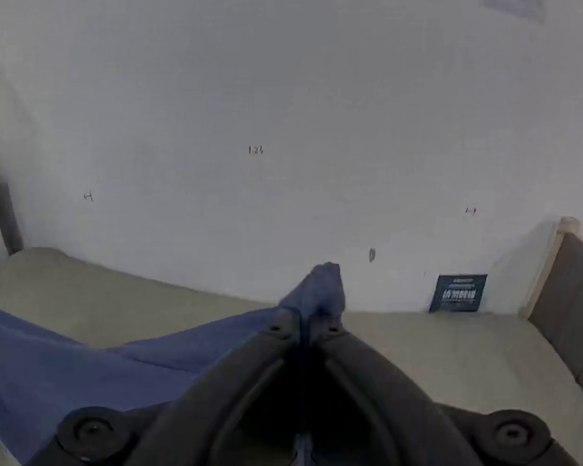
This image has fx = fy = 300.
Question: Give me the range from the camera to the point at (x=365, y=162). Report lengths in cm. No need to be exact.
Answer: 77 cm

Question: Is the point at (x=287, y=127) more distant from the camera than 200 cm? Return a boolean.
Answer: false

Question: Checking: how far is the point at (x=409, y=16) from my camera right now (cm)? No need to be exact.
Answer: 57 cm

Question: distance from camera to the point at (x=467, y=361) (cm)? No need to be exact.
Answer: 69 cm

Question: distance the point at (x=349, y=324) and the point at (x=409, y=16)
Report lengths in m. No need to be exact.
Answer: 0.88 m

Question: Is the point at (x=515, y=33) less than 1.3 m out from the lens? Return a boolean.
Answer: true

